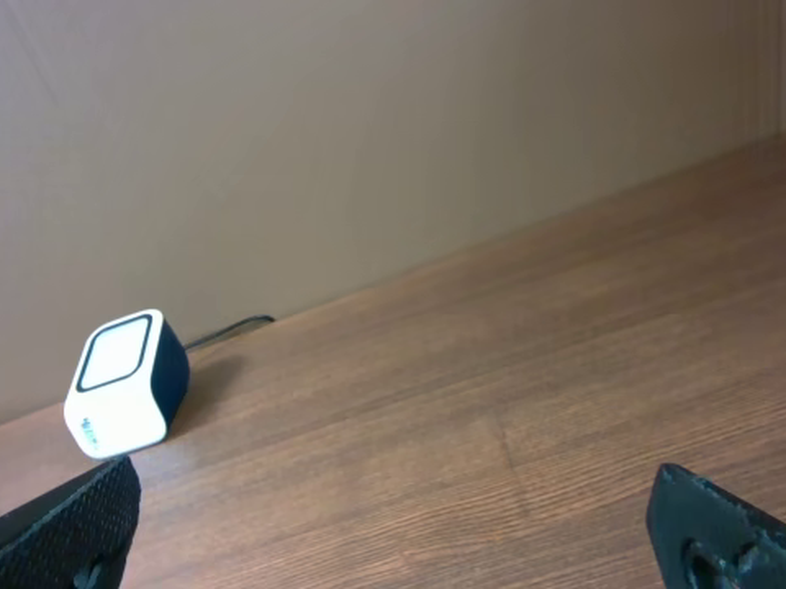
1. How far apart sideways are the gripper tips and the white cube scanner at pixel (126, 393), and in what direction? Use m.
0.238 m to the left.
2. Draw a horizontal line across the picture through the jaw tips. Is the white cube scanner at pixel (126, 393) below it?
No.
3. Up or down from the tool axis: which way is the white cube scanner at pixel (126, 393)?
Down.
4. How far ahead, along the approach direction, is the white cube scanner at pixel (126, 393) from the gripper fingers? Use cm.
31.5 cm.
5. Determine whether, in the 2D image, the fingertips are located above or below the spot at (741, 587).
Above.
